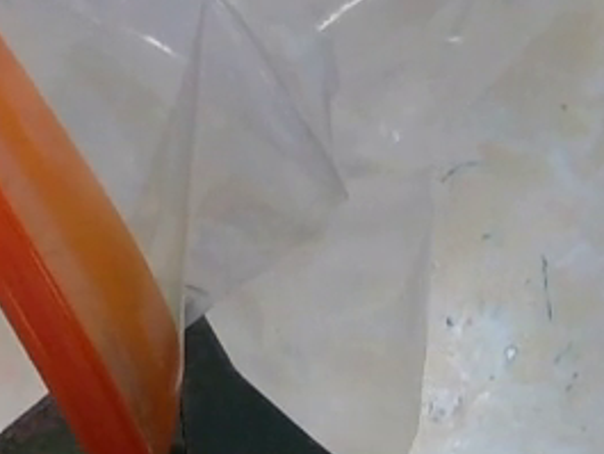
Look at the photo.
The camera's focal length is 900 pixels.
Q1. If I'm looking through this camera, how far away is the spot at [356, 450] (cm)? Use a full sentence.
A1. The depth of the spot at [356, 450] is 35.3 cm.

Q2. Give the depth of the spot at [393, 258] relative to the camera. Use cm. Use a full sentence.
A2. The distance between the lens and the spot at [393, 258] is 34.9 cm.

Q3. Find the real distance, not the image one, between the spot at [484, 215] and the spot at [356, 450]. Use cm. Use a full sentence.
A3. In the real scene, the spot at [484, 215] and the spot at [356, 450] are separated by 10.2 cm, point to point.

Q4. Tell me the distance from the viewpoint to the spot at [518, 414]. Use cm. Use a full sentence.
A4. The spot at [518, 414] has a depth from the camera of 35.7 cm.

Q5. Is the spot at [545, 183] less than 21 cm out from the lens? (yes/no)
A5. no

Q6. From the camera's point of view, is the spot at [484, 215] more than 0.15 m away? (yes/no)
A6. yes

